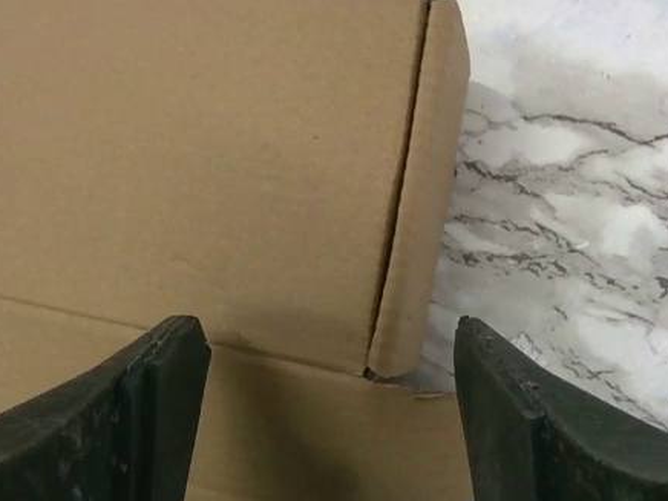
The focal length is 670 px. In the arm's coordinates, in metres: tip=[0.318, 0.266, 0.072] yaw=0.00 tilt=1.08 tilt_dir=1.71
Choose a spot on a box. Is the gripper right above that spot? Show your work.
Box: at (153, 147)
Spot straight below the gripper: (332, 333)
Gap right in the image: about -0.048 m
Gap up in the image: about 0.048 m
Image right, in the arm's axes = (cos(yaw), sin(yaw)) = (cos(0.00), sin(0.00)) = (1.000, 0.000)
Image up, in the arm's axes = (-sin(yaw), cos(yaw)) = (0.000, 1.000)
Move = gap right * image right + gap up * image up = -0.048 * (1.000, 0.000) + 0.048 * (0.000, 1.000) = (-0.048, 0.048) m
New position = tip + move = (0.318, 0.266) + (-0.048, 0.048) = (0.270, 0.314) m
Length of the move = sqrt((-0.048)^2 + 0.048^2) = 0.068 m
Lined up (within 0.02 m)? 0.068 >= 0.02, so no
